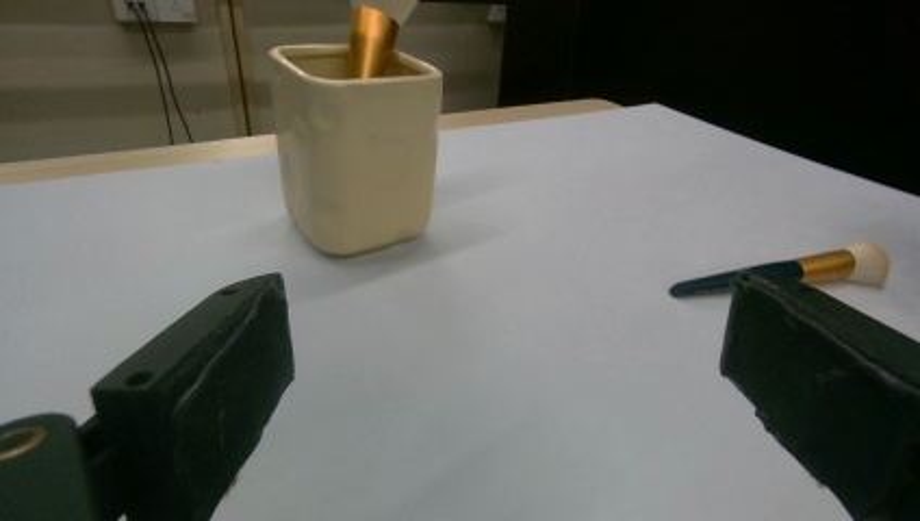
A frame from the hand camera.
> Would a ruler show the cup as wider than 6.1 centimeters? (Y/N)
Y.
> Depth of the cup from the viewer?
25.1 centimeters.
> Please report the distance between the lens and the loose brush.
31.5 centimeters.
